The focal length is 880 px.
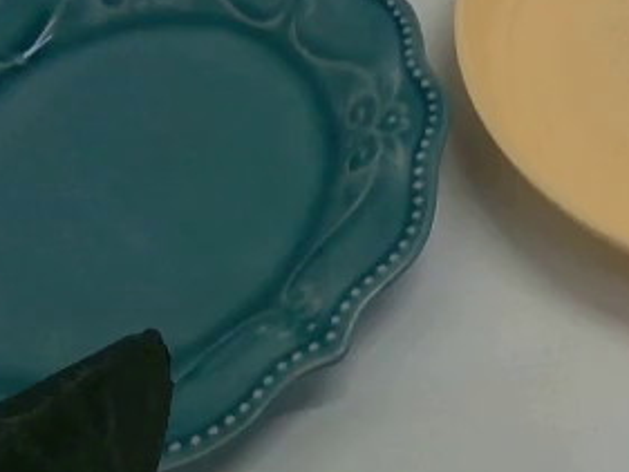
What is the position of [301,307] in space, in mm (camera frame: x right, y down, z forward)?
(-3, 18, 226)

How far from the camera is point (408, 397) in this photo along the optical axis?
0.728ft

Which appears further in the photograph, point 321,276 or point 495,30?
point 495,30

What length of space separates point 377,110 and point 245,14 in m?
0.071

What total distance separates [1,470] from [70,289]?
167mm

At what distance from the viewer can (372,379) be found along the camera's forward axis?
0.745 ft

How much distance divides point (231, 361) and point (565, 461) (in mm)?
85

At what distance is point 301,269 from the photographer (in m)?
0.241

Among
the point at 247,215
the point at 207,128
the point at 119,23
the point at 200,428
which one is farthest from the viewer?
the point at 119,23

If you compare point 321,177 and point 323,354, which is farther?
point 321,177

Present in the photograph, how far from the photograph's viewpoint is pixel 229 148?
10.94 inches

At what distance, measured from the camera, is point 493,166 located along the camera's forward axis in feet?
0.831

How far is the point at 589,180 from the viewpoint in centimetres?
23.3

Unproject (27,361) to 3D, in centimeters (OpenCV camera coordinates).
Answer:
(-7.6, 3.4, 25.3)

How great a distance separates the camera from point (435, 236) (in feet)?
0.805

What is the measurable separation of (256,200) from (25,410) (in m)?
0.154

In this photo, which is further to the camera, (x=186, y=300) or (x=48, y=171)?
(x=48, y=171)

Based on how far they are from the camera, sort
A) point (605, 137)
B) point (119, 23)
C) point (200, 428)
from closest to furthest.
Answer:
point (200, 428), point (605, 137), point (119, 23)

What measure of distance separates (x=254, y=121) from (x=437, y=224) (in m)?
0.071

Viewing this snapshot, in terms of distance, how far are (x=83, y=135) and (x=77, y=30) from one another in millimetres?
44

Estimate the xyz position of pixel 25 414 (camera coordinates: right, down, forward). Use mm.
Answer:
(-34, 22, 113)

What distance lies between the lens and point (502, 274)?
0.233 m

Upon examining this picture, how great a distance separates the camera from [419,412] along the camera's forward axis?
21.9 cm
